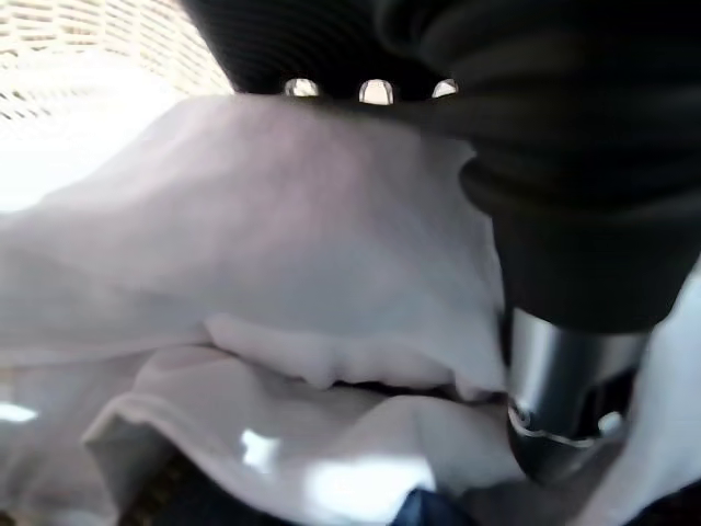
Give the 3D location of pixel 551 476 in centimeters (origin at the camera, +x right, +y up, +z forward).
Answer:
(4.4, -4.5, 7.9)

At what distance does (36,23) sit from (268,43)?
20.3 cm

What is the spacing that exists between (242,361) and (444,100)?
8.1 centimetres

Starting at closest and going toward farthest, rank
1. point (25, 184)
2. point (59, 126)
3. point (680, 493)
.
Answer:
1. point (680, 493)
2. point (25, 184)
3. point (59, 126)

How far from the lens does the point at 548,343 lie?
0.221ft

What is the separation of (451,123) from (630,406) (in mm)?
71

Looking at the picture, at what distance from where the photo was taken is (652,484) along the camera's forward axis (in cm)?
7.6

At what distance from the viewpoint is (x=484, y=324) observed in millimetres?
79

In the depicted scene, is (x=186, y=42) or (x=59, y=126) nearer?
(x=59, y=126)

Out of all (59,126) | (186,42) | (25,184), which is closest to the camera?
(25,184)

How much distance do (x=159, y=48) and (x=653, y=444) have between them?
11.63 inches

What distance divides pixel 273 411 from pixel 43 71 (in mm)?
221

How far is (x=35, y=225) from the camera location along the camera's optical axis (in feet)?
0.287

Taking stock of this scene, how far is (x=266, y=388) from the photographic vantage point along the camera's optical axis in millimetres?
94

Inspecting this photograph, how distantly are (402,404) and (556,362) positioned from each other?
39mm

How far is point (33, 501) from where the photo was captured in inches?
3.69

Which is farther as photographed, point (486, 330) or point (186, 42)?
point (186, 42)

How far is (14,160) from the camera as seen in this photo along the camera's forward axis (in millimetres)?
135

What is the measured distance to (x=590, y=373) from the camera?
6.6 centimetres

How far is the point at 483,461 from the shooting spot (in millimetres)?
85

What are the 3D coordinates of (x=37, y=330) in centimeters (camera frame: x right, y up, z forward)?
(-9.0, -1.4, 9.6)

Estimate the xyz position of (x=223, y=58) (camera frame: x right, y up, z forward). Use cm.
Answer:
(-2.9, 4.8, 7.4)
